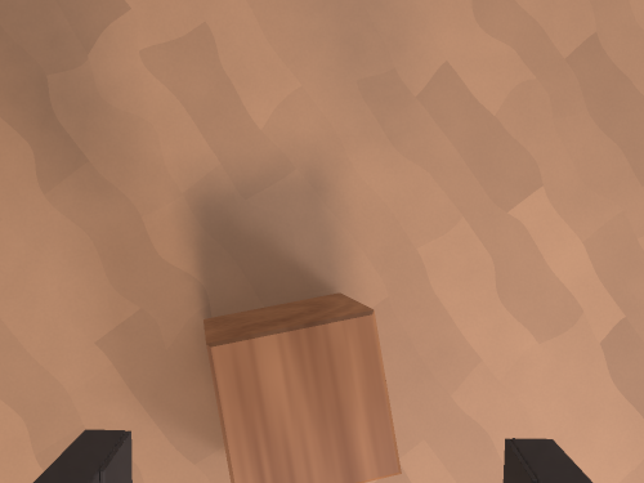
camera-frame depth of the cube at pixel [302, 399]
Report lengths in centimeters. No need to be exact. That's 17 cm.
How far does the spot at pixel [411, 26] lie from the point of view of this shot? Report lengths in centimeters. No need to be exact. Somewhere near 22 cm.
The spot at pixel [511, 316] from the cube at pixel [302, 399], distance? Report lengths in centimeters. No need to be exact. Estimated: 9 cm.
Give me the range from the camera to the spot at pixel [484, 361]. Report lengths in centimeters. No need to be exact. Estimated at 22 cm.
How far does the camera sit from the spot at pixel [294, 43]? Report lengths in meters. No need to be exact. 0.21 m or so.
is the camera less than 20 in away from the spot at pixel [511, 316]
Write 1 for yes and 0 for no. 1
